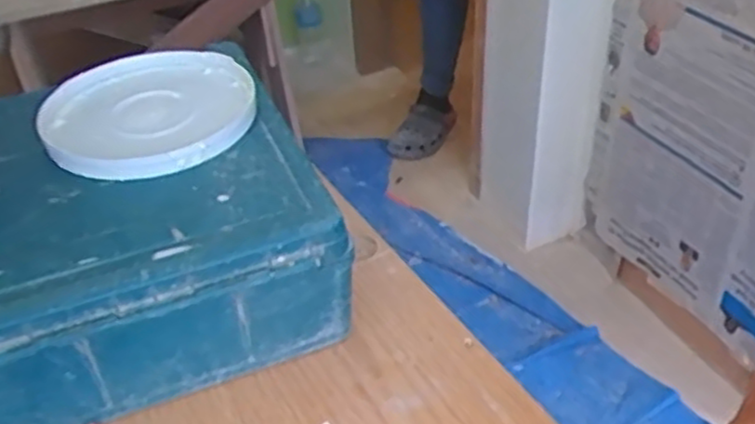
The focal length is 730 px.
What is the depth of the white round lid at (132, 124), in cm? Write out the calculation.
Edge pixels: (39, 139), (256, 91)
Actual size ≈ 18.0 cm
Size in pixels = √((256 - 39)² + (139 - 91)²) = 222 px
Distance from the camera = focal length × actual size / size in pixels = 730 × 18.0 / 222 = 59.2 cm
